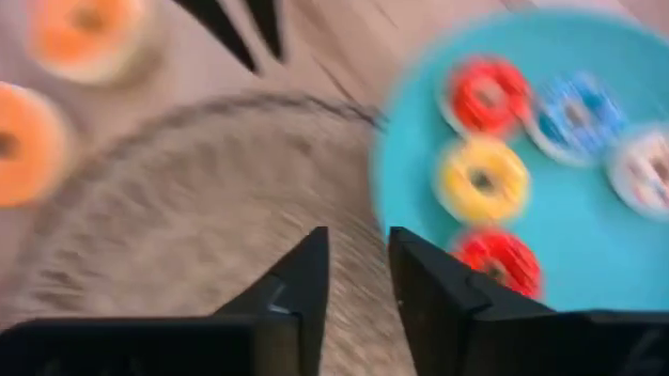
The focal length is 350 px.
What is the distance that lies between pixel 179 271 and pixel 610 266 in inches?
10.03

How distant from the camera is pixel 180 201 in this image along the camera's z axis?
0.745 ft

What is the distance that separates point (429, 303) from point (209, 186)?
0.603 ft

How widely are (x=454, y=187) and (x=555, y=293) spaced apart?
8.3 cm

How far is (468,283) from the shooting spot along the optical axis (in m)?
0.069

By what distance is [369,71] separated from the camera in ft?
0.755

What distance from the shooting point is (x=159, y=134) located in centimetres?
23.4

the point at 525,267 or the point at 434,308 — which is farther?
the point at 525,267

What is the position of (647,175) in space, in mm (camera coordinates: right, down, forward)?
(168, -6, 185)

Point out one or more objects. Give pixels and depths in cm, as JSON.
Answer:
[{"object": "yellow-iced donut", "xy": [483, 179], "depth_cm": 18.8}, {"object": "red-iced donut", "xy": [487, 94], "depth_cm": 19.3}]

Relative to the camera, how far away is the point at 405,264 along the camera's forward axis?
0.295 ft

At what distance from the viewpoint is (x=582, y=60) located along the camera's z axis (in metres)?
0.199

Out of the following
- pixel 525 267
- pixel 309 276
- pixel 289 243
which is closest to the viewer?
pixel 309 276

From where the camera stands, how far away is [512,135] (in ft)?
0.654

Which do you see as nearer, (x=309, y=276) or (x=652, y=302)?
(x=309, y=276)

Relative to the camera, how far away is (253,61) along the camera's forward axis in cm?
18.3

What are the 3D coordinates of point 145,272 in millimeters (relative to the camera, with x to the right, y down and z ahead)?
(-122, 55, 223)

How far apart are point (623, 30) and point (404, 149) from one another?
0.140m
